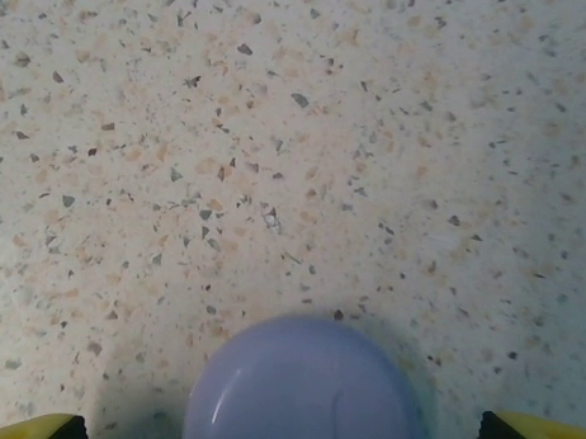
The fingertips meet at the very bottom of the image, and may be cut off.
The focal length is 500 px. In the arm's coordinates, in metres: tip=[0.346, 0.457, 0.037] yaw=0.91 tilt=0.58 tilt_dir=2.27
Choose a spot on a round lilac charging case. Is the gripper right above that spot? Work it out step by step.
Round lilac charging case: at (303, 433)
Where the gripper would land: (278, 430)
Offset right in the picture ~ 0.006 m
Offset up in the picture ~ -0.001 m
Picture right, in the arm's axes = (cos(yaw), sin(yaw)) = (cos(0.91), sin(0.91)) = (0.614, 0.790)
Picture up, in the arm's axes = (-sin(yaw), cos(yaw)) = (-0.790, 0.614)
Move = offset right * picture right + offset up * picture up = 0.006 * (0.614, 0.790) + (-0.001) * (-0.790, 0.614) = (0.004, 0.004) m
Goal = tip + move = (0.346, 0.457) + (0.004, 0.004) = (0.350, 0.461) m
Length of the move = sqrt(0.004**2 + 0.004**2) = 0.006 m
Lined up (within 0.02 m)? 0.006 < 0.02, so yes
